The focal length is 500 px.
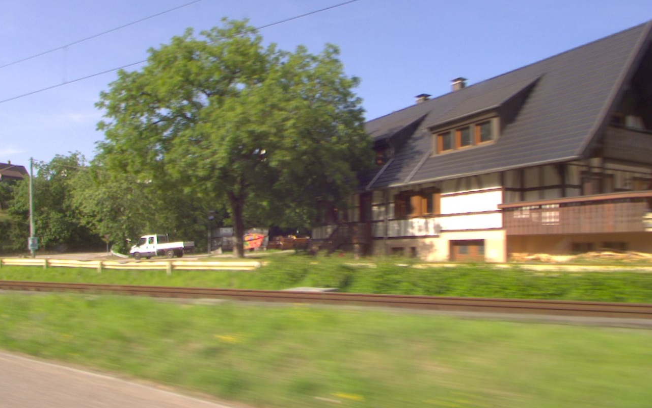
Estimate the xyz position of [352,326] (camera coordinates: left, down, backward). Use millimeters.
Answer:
(-284, 1255, -5312)

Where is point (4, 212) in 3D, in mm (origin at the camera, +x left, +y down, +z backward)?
(49760, 1154, -74124)

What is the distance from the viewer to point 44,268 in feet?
70.4

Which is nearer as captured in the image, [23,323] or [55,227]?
[23,323]

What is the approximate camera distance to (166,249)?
44.7 m

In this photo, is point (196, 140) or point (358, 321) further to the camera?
point (196, 140)

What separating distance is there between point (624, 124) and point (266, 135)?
50.8ft

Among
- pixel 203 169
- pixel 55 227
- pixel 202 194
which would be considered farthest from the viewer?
pixel 55 227

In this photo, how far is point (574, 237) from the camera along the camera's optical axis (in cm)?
1982

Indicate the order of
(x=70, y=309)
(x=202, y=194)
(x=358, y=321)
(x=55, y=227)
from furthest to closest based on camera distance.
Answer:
(x=55, y=227), (x=202, y=194), (x=70, y=309), (x=358, y=321)

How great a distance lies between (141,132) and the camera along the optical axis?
2612 cm

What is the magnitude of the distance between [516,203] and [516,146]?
7.73 ft

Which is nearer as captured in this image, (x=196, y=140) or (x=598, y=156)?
(x=598, y=156)

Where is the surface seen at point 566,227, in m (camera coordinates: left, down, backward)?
(-8.66, 0.86, -18.76)

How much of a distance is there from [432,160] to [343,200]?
187 inches

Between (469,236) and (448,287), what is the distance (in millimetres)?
10381

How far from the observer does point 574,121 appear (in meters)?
19.8

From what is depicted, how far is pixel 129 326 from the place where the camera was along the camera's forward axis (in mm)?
6116

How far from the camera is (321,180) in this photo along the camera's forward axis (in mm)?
26354

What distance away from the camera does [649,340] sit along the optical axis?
469cm

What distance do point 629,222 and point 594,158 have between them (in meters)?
3.19

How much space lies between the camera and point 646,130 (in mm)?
23754

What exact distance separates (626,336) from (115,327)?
5709 millimetres
